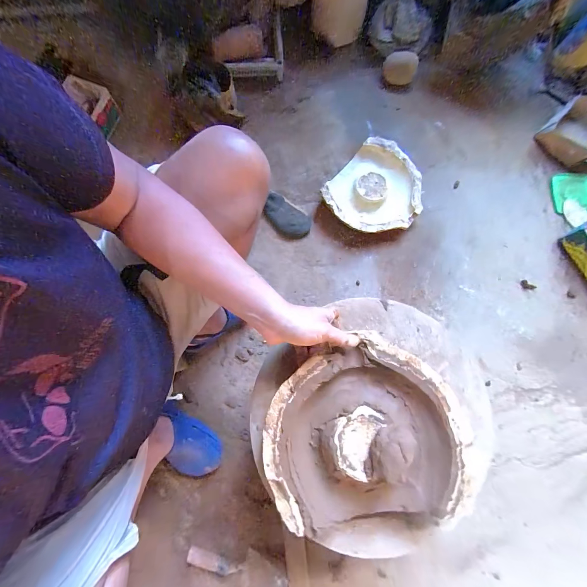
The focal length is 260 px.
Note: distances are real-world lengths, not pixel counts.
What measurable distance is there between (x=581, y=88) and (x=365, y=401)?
49.52 inches

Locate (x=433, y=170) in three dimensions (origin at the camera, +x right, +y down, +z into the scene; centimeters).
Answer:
(44.5, -39.4, 84.1)

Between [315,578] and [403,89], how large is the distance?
1.442m

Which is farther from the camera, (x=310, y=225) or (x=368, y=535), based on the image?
(x=310, y=225)

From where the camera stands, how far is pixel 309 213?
77.4 centimetres

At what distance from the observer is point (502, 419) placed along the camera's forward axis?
708 millimetres

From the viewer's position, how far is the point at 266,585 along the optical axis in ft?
2.013

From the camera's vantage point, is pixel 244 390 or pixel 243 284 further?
pixel 244 390

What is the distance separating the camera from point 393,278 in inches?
30.80

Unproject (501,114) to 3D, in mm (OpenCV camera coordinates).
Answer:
(667, -575, 845)

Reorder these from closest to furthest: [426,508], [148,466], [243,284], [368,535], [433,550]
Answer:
[243,284], [426,508], [368,535], [148,466], [433,550]

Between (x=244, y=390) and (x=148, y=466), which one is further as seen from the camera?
(x=244, y=390)

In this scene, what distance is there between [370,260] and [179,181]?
1.865 feet

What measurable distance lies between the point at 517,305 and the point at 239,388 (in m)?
0.825

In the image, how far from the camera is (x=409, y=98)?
86.9 centimetres

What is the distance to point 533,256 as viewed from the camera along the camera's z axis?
0.792 meters

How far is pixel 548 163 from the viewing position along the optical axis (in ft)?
2.742

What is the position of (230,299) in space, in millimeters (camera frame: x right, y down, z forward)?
(-82, 7, 342)

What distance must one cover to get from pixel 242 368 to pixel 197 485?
31.6 cm

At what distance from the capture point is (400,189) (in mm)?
775

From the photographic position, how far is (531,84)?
0.885 m

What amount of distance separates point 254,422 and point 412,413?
0.829 ft

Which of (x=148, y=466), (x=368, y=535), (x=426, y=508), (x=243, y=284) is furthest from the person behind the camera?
(x=148, y=466)
